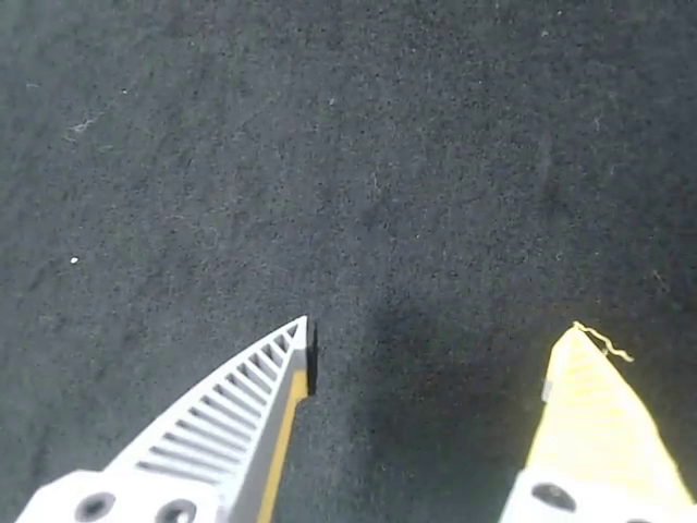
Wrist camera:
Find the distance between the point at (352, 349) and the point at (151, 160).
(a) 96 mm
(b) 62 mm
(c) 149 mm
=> (a)
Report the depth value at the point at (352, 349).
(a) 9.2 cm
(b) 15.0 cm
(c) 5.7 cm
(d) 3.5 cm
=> (b)
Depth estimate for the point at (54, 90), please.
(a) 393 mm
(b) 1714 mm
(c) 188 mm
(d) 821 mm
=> (c)
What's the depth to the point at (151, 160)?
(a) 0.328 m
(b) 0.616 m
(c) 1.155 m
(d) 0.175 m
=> (d)
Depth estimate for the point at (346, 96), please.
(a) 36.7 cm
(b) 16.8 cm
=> (b)
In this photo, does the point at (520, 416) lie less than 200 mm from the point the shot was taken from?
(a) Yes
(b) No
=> (a)
